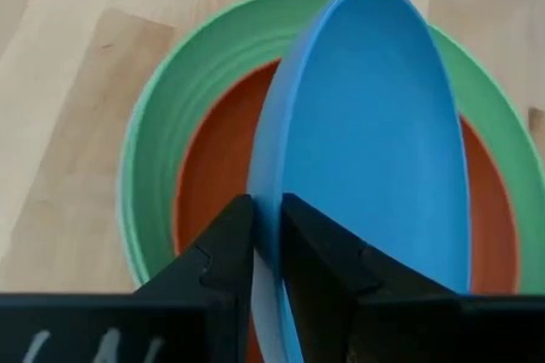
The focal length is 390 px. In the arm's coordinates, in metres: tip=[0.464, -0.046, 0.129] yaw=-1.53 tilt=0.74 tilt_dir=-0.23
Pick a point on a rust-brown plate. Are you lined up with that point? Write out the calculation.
Rust-brown plate: at (213, 170)
Spot straight below the gripper: (195, 258)
Gap right in the image ≈ 0.005 m
Gap up in the image ≈ 0.044 m
Image right, in the arm's axes = (cos(yaw), sin(yaw)) = (cos(-1.53), sin(-1.53)) = (0.041, -0.999)
Image up, in the arm's axes = (-sin(yaw), cos(yaw)) = (0.999, 0.041)
Move = gap right × image right + gap up × image up = 0.005 × (0.041, -0.999) + 0.044 × (0.999, 0.041) = (0.044, -0.003) m
Goal = tip + move = (0.464, -0.046) + (0.044, -0.003) = (0.508, -0.049) m
Distance to move = √(0.044² + (-0.003)²) = 0.044 m
Lined up (within 0.02 m)? 0.044 ≥ 0.02, so no
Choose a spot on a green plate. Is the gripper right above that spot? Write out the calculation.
Green plate: at (154, 120)
Spot straight below the gripper: (195, 258)
Gap right in the image ≈ -0.029 m
Gap up in the image ≈ 0.064 m
Image right, in the arm's axes = (cos(yaw), sin(yaw)) = (cos(-1.53), sin(-1.53)) = (0.041, -0.999)
Image up, in the arm's axes = (-sin(yaw), cos(yaw)) = (0.999, 0.041)
Move = gap right × image right + gap up × image up = -0.029 × (0.041, -0.999) + 0.064 × (0.999, 0.041) = (0.063, 0.032) m
Goal = tip + move = (0.464, -0.046) + (0.063, 0.032) = (0.527, -0.014) m
Distance to move = √(0.063² + 0.032²) = 0.071 m
Lined up (within 0.02 m)? 0.071 ≥ 0.02, so no
